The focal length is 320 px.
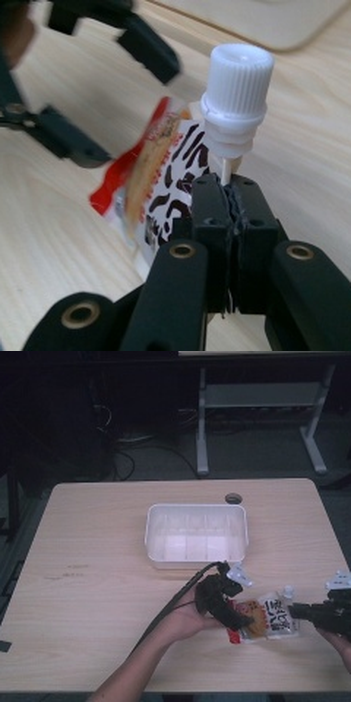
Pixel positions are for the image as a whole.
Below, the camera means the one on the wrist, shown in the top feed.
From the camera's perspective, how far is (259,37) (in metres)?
0.239

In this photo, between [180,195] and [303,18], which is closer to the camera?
[180,195]

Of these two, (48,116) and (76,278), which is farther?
(76,278)

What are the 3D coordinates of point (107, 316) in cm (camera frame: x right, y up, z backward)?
(-1.2, -2.4, -5.6)

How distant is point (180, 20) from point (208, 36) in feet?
0.136

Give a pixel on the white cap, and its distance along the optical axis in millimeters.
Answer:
(237, 94), 80 millimeters

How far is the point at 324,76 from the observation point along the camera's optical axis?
0.218m

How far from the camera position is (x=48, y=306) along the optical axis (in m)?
0.192

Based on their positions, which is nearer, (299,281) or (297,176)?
(299,281)

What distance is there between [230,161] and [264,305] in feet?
0.133

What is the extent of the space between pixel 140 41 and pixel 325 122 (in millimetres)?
125

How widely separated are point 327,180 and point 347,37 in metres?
0.124

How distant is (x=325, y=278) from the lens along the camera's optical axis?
60 millimetres

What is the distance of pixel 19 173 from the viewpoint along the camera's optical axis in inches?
10.20

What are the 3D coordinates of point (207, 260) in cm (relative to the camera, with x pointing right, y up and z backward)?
(0.7, -1.8, -6.7)

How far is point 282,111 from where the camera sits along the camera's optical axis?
8.41 inches

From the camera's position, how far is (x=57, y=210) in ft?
0.748

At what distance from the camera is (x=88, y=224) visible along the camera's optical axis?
0.214 m
